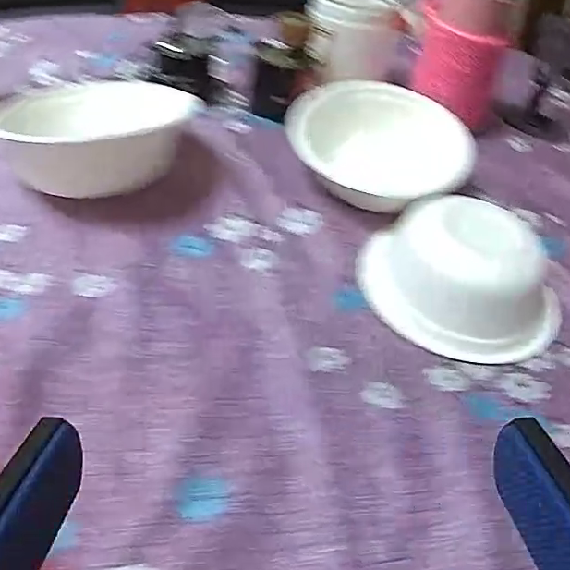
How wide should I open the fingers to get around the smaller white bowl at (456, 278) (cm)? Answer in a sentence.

Side to side, the width of the smaller white bowl at (456, 278) is about 11.3 cm.

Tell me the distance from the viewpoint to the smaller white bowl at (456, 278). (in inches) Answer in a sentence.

In camera coordinates, the smaller white bowl at (456, 278) has a depth of 12.0 in.

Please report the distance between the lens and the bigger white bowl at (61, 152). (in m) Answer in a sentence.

The bigger white bowl at (61, 152) is at a depth of 0.314 m.

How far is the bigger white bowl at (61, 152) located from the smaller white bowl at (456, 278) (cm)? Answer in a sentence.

As the crow flies, the bigger white bowl at (61, 152) to the smaller white bowl at (456, 278) is 23.9 cm.

